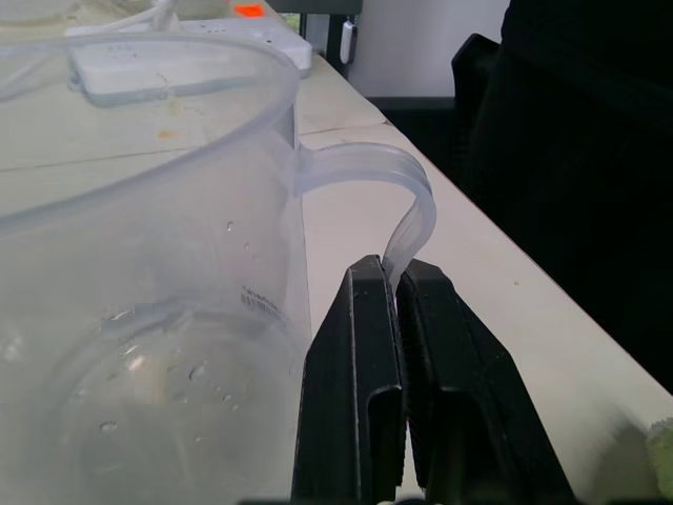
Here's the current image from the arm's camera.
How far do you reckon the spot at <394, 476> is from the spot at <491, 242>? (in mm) 192
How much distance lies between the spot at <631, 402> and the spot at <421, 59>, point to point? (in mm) 799
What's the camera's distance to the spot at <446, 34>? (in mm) 791
